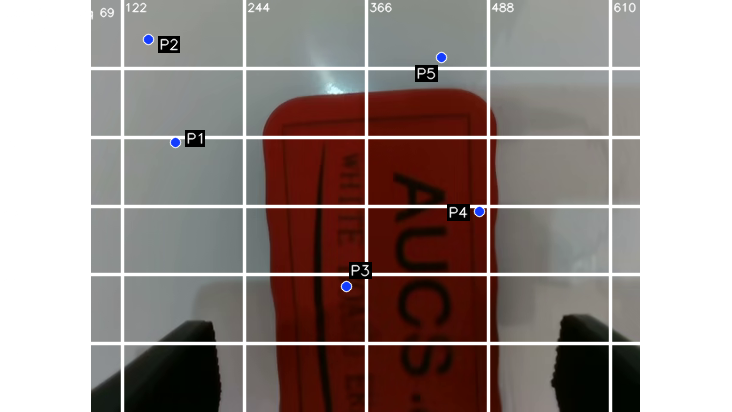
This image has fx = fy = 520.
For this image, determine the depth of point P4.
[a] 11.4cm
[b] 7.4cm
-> [a] 11.4cm
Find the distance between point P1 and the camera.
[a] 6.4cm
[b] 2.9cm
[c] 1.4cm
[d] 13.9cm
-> [d] 13.9cm
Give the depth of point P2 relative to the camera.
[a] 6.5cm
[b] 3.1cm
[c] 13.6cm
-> [c] 13.6cm
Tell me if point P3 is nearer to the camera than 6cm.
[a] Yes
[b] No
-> [b] No
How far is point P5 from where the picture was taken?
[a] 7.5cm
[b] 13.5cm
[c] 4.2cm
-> [b] 13.5cm
